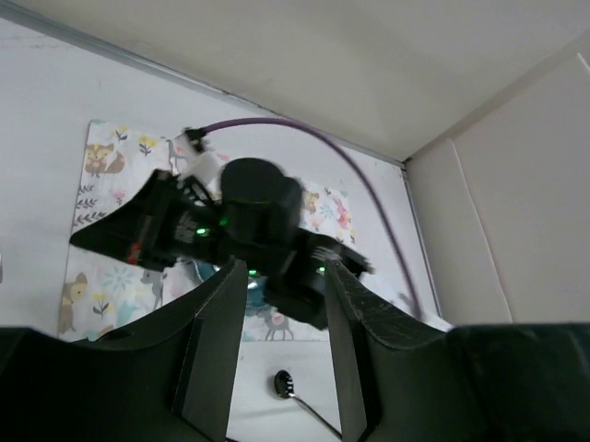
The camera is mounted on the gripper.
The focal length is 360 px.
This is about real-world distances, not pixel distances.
The estimated distance from pixel x=261, y=189 to pixel x=398, y=17 is fifty-seven centimetres.
By my estimate, pixel x=406, y=17 is sixty-eight centimetres from the camera.
From the viewpoint of this photo, pixel x=548, y=29 is seventy-five centimetres away.
In this image, the depth of pixel x=398, y=17 is roughly sixty-seven centimetres.
In this image, the depth of pixel x=261, y=189 is roughly twenty-nine centimetres.
The range from the camera to pixel x=319, y=219 is seventy-nine centimetres.
The actual distance between pixel x=230, y=138 and pixel x=406, y=17 is close to forty-one centimetres.
